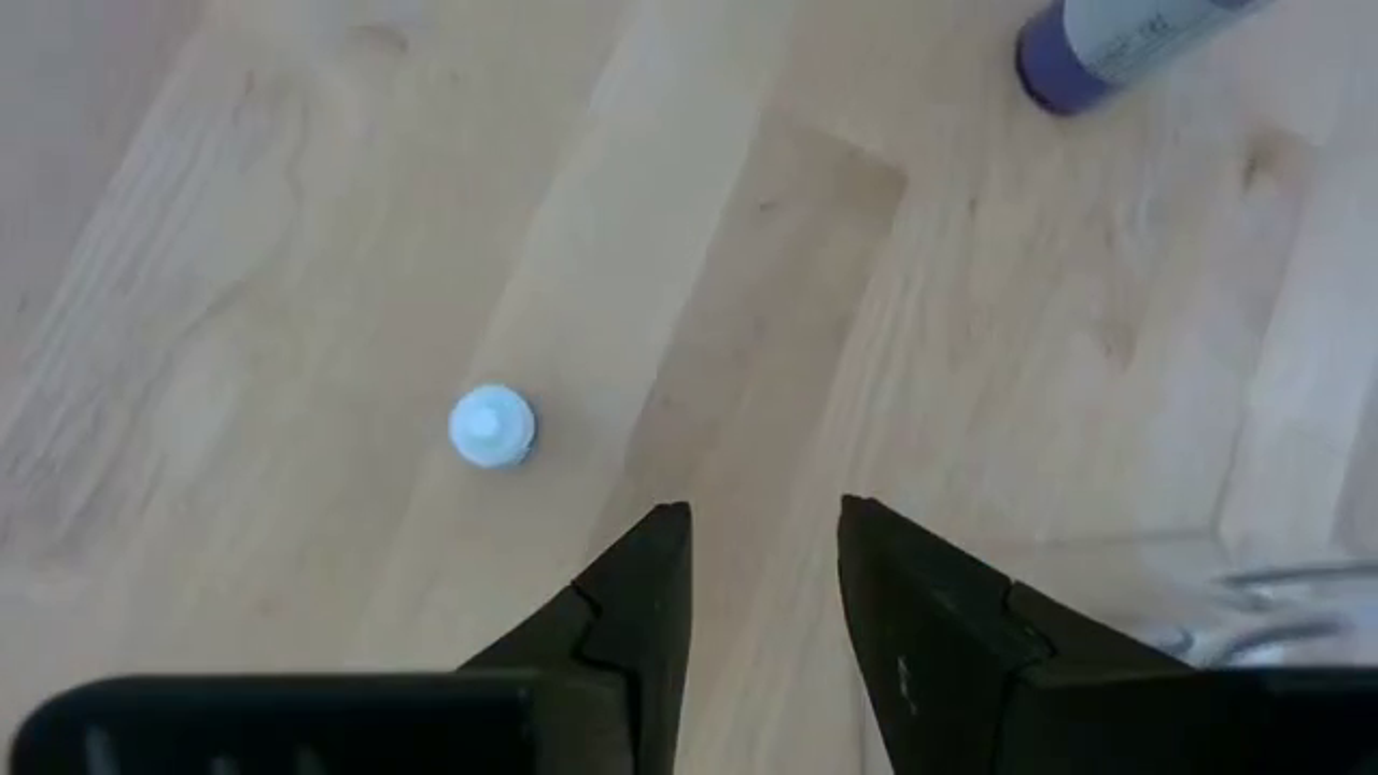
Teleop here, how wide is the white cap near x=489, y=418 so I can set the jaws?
That'd be about 1.8cm.
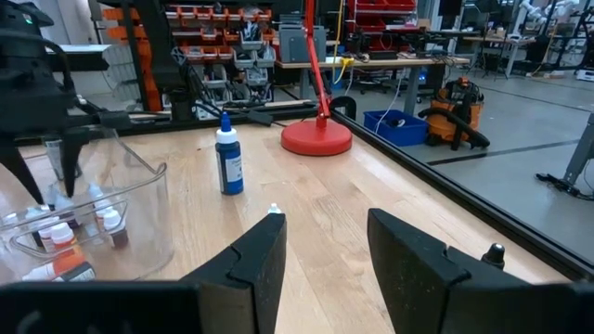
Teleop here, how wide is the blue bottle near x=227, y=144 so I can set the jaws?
That'd be about 3.3cm.
